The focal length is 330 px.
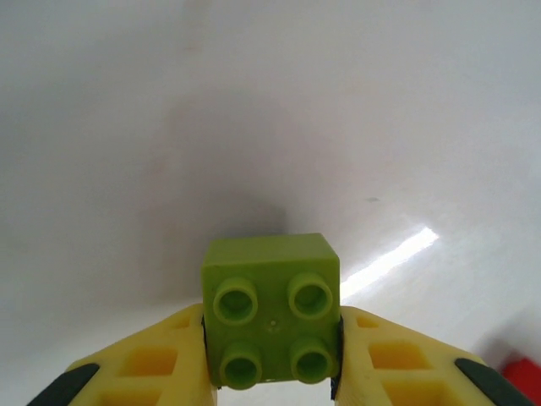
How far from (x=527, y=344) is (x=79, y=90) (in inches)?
7.10

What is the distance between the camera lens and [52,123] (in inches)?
3.52

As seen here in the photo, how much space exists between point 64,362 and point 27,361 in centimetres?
1.1

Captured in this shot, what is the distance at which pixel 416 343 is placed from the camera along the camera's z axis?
0.07 m

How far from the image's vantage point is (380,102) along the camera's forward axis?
0.10m

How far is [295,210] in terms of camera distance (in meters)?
0.10

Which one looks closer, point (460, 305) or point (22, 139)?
point (22, 139)

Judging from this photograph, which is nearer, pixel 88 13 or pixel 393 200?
pixel 88 13

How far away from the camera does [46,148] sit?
9.1cm

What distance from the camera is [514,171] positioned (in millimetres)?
113

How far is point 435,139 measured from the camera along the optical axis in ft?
0.35

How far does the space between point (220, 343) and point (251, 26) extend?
8.3 cm

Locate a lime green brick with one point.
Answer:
(270, 312)

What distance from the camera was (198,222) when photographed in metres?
0.10

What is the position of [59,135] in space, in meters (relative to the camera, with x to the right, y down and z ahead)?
(-0.058, -0.018, 0.090)

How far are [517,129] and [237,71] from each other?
0.09 metres

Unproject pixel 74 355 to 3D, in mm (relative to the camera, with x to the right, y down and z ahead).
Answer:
(-62, 48, 104)

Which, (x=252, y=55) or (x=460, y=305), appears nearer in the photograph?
(x=252, y=55)
